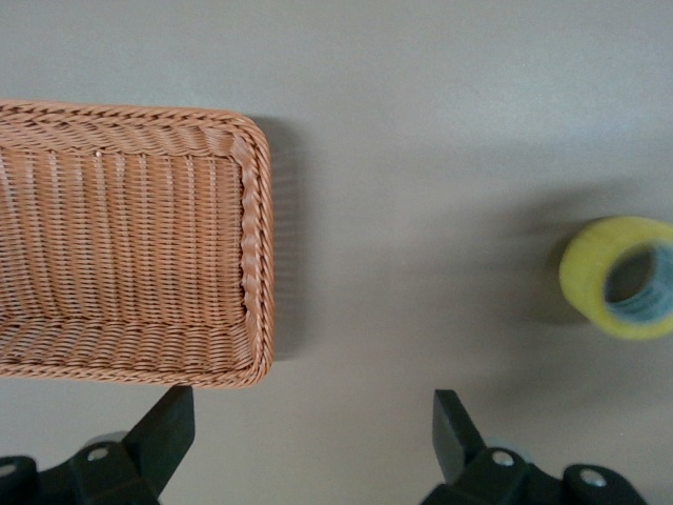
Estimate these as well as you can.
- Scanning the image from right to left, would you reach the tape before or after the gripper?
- before
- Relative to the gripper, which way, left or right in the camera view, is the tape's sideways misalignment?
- right
